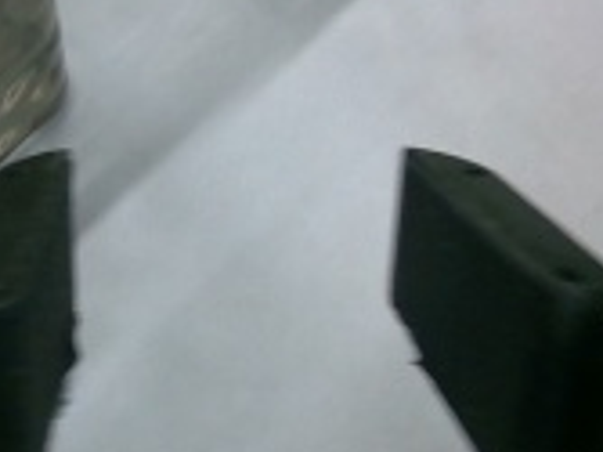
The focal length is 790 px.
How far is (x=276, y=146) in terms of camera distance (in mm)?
180

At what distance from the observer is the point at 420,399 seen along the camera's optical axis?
0.172 metres

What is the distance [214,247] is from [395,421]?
51mm

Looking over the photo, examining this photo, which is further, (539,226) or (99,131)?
(99,131)

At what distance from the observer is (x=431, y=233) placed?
94 millimetres

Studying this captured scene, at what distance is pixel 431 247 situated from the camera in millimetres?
94

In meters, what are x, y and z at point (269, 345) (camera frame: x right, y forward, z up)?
(-0.007, 0.168, -0.025)

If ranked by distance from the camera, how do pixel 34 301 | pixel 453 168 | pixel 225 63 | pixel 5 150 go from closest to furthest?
pixel 34 301 → pixel 453 168 → pixel 5 150 → pixel 225 63

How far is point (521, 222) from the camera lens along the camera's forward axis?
0.279 ft

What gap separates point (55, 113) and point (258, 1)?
5.7 centimetres

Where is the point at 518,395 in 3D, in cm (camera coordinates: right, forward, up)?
(2.0, 8.0, -1.6)

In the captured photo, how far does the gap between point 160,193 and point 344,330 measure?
1.94 inches

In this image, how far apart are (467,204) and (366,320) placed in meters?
0.088

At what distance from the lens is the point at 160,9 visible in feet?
0.604

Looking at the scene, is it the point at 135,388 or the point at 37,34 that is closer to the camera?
the point at 37,34

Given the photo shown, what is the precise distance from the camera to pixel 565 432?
0.257 feet

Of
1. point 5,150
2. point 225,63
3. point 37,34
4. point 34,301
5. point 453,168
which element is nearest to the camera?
point 34,301

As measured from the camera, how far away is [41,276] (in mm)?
79

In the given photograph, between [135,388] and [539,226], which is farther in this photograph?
[135,388]

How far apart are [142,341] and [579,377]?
0.105 metres

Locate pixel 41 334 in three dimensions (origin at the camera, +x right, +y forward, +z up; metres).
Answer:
(-0.027, 0.079, -0.011)

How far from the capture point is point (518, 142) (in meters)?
0.192
